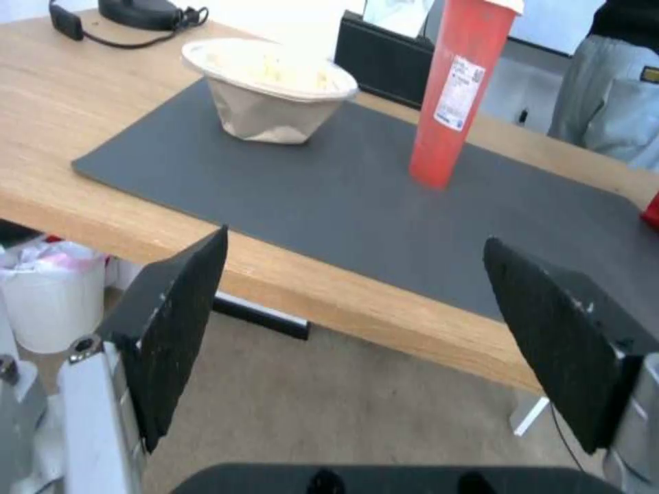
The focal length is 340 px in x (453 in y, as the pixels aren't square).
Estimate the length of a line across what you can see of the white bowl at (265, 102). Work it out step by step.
True size ≈ 11.9 cm
Opposite edges: (262, 140), (272, 43)
Size in pixels = √((272 − 262)² + (140 − 43)²) = 98 px
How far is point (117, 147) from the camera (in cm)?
32.6
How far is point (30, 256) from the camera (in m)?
0.794
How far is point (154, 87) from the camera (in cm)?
43.6
